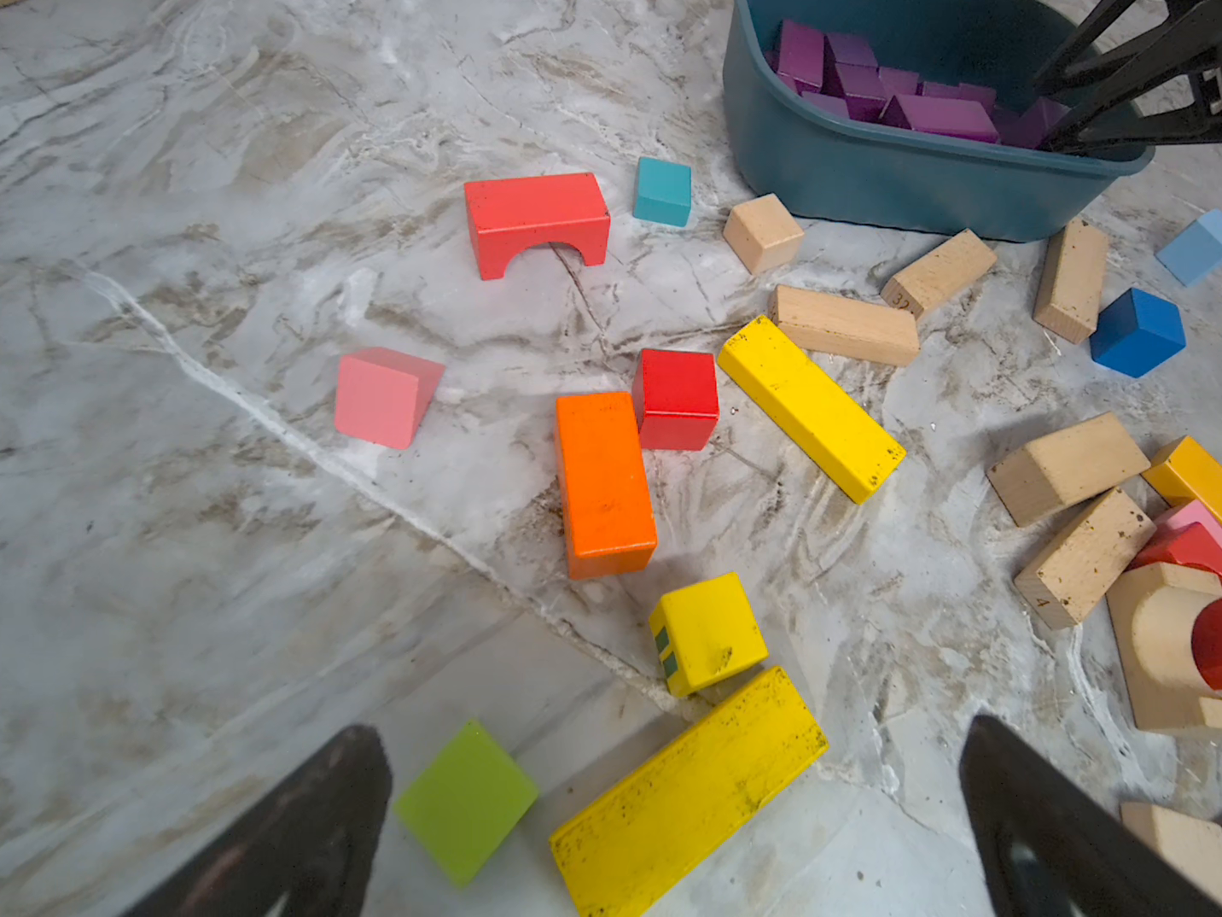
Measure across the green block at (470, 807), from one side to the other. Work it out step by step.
True span ≈ 2.9 cm
Opposite edges: (427, 767), (505, 839)
Span in pixels = sqrt((505 - 427)^2 + (839 - 767)^2) = 106 px
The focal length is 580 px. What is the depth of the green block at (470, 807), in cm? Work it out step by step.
Depth = focal length * true span / span in pixels = 580 * 2.9 / 106 = 15.9 cm
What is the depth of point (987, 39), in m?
0.393
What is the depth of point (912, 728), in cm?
21.3
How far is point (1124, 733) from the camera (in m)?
0.231
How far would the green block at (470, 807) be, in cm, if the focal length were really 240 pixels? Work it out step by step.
Depth = focal length * true span / span in pixels = 240 * 2.9 / 106 = 6.6 cm
